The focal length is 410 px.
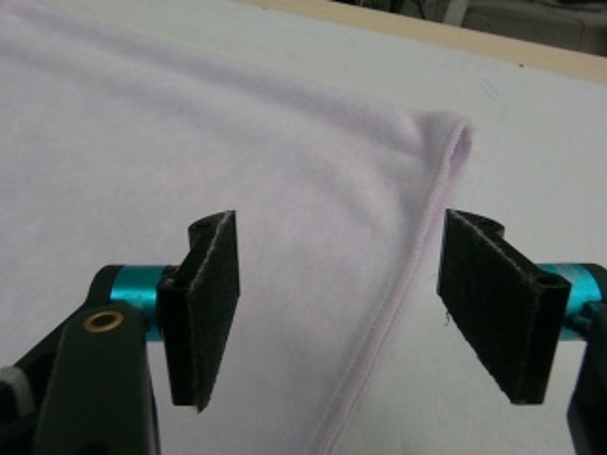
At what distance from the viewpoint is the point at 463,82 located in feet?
0.87

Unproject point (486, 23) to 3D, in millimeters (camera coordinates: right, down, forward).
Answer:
(710, -791, 1599)

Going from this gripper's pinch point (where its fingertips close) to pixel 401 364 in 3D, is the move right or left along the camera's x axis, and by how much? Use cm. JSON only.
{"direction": "right", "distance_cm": 2.9}

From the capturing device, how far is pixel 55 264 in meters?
0.18

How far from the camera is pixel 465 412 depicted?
143 millimetres

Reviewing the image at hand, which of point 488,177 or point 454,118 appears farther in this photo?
point 454,118

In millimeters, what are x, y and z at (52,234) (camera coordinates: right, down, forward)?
(-119, 3, 192)

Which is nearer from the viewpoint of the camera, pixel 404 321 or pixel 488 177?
pixel 404 321

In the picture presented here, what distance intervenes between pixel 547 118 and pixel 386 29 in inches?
6.21

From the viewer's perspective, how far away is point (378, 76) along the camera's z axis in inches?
10.66

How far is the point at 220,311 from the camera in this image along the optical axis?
0.282ft

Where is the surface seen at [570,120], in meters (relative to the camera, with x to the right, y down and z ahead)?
(0.154, -0.062, 0.239)

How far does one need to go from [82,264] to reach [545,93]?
277 millimetres

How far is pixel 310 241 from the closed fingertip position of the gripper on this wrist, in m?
0.08

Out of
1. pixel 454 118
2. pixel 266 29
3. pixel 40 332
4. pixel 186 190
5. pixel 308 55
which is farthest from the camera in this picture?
pixel 266 29

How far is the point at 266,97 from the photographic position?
0.26 m

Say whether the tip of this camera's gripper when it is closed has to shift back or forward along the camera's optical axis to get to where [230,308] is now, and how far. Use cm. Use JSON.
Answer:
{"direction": "back", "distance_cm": 2.1}

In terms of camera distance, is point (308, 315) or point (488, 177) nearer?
point (308, 315)

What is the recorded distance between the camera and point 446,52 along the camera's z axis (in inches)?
11.30

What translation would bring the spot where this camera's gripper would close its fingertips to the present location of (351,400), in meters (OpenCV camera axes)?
(0.010, 0.055, 0.034)

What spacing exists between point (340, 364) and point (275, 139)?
0.433 feet

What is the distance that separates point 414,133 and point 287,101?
8.0cm

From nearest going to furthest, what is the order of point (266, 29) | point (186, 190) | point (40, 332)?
1. point (40, 332)
2. point (186, 190)
3. point (266, 29)

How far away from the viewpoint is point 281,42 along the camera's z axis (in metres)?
0.30

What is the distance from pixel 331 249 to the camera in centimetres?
18.6

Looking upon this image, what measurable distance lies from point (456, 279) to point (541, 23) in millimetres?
1917
